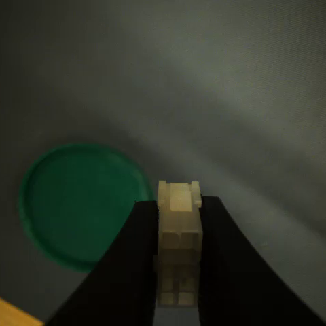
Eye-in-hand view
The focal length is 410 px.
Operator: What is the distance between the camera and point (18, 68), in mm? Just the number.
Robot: 203
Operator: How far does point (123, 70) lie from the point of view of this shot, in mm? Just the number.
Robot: 201
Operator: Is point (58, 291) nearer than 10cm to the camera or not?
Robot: no
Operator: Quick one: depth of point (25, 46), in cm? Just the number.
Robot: 20.1
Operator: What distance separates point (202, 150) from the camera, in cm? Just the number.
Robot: 20.7
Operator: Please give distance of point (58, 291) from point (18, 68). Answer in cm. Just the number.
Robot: 12.3
